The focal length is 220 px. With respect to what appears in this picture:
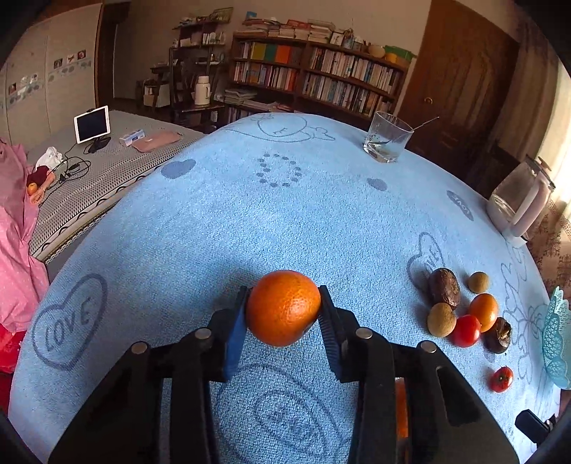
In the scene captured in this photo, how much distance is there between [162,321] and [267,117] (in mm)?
359

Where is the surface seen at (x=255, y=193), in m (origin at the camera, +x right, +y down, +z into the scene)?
(-0.025, -0.038, 0.195)

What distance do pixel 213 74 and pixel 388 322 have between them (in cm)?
237.9

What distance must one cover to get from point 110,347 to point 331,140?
15.03 inches

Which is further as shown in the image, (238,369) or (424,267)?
(424,267)

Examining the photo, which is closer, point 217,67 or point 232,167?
point 232,167

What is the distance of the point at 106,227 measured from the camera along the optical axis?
0.441 feet

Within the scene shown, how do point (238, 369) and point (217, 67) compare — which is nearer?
point (238, 369)

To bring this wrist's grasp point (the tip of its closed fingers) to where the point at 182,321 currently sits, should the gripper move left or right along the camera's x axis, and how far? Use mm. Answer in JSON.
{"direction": "left", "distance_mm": 57}

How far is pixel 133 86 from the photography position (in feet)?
8.322

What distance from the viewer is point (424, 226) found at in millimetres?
225

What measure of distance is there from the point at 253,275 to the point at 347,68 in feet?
6.201

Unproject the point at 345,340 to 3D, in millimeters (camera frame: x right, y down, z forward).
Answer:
(23, 38, 71)

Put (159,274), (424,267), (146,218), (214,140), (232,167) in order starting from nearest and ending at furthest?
1. (159,274)
2. (146,218)
3. (424,267)
4. (232,167)
5. (214,140)

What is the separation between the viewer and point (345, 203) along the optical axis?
21.7 cm

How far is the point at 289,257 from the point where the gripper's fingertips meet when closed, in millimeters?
34

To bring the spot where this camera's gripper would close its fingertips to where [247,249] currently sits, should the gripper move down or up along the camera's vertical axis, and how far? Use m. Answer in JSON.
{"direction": "up", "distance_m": 0.025}

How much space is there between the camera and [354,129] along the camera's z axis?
0.418m

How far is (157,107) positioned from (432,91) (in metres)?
3.231

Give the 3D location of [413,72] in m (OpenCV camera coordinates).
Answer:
(1.073, -1.340, 1.189)

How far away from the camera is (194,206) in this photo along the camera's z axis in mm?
168

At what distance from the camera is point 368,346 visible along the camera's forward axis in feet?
0.215

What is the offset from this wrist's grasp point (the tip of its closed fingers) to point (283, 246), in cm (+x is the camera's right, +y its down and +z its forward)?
(0.0, -2.6, 3.4)

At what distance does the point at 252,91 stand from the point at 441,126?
1.845 m

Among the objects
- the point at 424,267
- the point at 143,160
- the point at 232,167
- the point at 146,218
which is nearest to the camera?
the point at 146,218

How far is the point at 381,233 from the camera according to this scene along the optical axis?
199 mm

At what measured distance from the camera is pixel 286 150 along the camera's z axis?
26.7 centimetres
